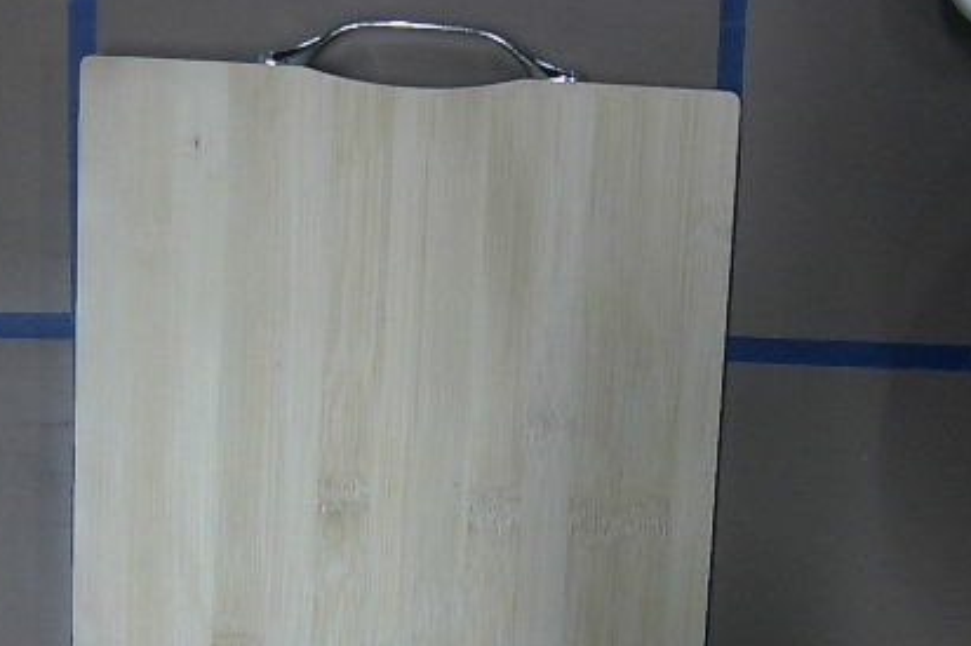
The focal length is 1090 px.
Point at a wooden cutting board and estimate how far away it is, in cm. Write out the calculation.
Pixel: (400, 346)
Opposite edges: (76, 488), (710, 517)
Size in the image = sqrt((710 - 76)^2 + (517 - 488)^2) = 635 px
Actual size: about 24.2 cm
Depth = focal length * actual size / size in the image = 1090 * 24.2 / 635 = 41.5 cm
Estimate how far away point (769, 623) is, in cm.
43.3
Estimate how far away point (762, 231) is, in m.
0.417
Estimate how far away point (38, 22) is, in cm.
40.5
